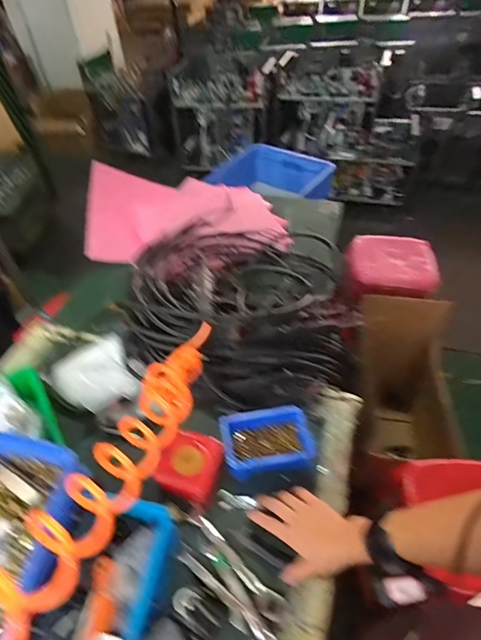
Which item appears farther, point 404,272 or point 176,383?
point 404,272

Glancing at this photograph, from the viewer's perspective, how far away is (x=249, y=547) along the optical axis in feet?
1.973

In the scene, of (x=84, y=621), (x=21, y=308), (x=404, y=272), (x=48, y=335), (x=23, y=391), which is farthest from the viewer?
(x=21, y=308)

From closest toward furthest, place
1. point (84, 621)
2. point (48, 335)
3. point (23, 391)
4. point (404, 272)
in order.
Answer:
1. point (84, 621)
2. point (23, 391)
3. point (48, 335)
4. point (404, 272)

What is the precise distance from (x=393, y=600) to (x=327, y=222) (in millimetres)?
1006

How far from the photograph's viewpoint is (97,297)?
992mm

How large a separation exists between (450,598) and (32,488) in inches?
22.12

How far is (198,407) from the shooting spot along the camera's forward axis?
0.782 metres

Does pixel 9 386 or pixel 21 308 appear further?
pixel 21 308

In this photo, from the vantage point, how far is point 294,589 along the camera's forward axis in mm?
570

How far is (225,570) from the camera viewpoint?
587mm

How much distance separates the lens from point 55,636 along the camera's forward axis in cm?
50.1

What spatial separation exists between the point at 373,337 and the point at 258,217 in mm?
551

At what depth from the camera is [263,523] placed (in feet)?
1.925

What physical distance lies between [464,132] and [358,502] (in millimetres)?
2173

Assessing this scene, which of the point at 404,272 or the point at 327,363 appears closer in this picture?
the point at 327,363

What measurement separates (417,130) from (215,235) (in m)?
1.872

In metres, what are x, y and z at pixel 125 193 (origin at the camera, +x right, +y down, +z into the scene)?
(-0.346, -0.375, 1.165)

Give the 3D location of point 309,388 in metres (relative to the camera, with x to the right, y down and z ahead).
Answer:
(0.137, 0.140, 0.800)

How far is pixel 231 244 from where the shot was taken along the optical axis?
108.3cm

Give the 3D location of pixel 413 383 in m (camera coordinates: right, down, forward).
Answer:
(0.659, 0.247, 1.544)

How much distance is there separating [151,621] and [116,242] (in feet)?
2.860

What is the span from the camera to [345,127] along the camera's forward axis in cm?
249.6
